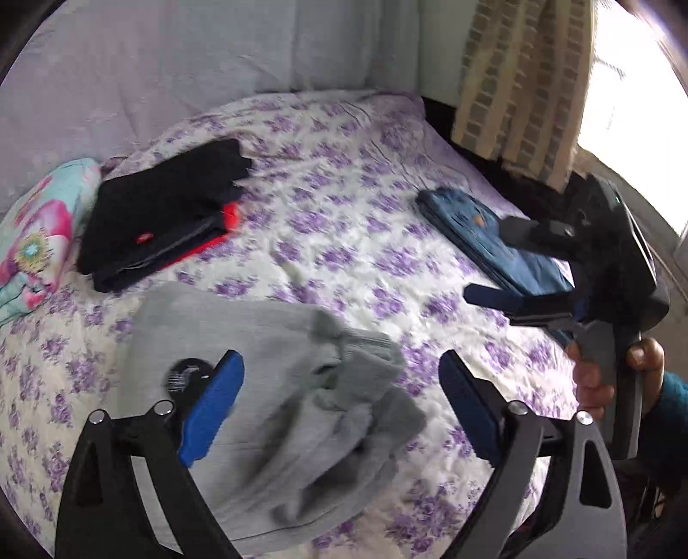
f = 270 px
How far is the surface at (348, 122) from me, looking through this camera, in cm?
58.6 centimeters
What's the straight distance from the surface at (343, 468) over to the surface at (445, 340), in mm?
179 millimeters
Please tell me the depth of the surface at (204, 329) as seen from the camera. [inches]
9.4 inches
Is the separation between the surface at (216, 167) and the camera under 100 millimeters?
no
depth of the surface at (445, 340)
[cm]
28.2 centimeters
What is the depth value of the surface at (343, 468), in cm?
17.8 centimeters
